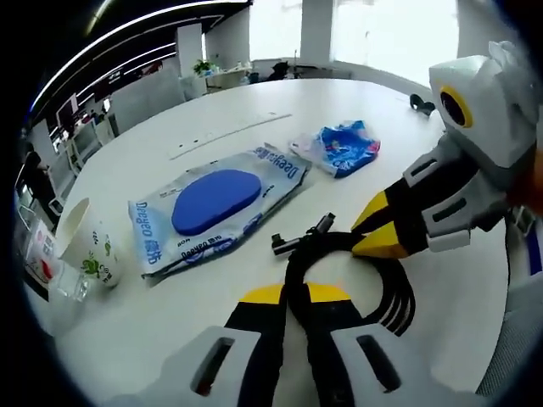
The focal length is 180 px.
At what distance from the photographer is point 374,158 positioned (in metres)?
0.267

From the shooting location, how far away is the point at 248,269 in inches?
5.72

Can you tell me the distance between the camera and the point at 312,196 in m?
0.204

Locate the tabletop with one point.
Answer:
(211, 110)

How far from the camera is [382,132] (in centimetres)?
35.2

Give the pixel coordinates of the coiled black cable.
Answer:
(372, 271)

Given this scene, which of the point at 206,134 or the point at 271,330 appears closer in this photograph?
the point at 271,330

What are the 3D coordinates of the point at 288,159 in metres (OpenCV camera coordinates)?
(-0.001, -0.061, 0.216)

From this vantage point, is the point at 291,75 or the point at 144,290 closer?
the point at 144,290

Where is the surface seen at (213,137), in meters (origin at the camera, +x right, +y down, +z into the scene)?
(-0.149, -0.142, 0.315)

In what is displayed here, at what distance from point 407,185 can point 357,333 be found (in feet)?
0.387

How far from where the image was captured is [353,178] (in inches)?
9.01

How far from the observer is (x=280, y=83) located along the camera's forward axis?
764mm

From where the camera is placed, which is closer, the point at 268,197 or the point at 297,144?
the point at 268,197

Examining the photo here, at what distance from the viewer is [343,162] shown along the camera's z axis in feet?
0.770

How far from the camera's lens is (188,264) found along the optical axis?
0.473 ft

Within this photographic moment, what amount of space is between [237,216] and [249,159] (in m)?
0.098

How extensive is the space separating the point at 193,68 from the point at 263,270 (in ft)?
12.794

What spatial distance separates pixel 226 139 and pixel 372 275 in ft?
1.042
